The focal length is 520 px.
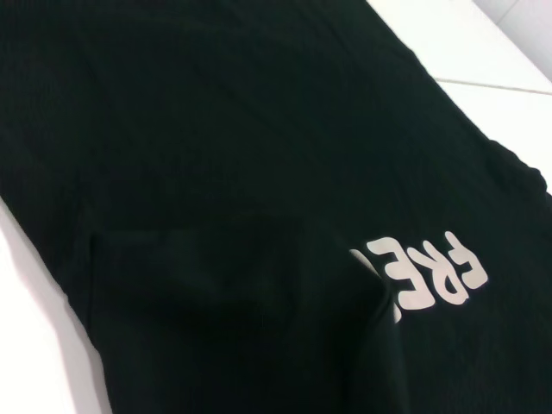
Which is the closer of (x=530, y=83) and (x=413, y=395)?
(x=413, y=395)

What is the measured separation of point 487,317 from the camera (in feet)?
1.173

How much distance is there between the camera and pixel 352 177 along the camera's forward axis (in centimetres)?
38.4

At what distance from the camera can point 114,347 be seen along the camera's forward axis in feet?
0.707

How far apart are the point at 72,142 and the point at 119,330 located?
0.109 m

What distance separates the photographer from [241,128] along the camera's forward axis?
14.02 inches

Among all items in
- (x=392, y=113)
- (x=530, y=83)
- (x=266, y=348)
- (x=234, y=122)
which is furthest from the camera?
(x=530, y=83)

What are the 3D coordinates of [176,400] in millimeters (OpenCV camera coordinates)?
(-38, 77, 213)

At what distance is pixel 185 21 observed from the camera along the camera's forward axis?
1.337ft

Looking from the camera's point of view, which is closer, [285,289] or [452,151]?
[285,289]

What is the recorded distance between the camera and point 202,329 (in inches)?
9.34

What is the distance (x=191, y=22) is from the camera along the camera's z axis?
1.351ft

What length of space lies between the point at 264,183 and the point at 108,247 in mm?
120

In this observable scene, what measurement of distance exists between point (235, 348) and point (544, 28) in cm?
83.8

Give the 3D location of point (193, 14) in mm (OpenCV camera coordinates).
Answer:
(-61, -156, 423)

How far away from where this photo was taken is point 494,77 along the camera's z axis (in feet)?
2.332

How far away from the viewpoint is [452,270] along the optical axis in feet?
1.221

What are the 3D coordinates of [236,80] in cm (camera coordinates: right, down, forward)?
(-2.5, -9.6, 39.1)

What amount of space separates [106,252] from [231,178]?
0.103 m

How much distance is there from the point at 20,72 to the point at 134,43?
0.296ft

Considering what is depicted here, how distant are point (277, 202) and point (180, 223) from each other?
0.238 feet

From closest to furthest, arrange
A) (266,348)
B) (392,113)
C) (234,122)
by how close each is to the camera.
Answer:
(266,348)
(234,122)
(392,113)

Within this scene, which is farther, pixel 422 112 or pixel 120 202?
pixel 422 112
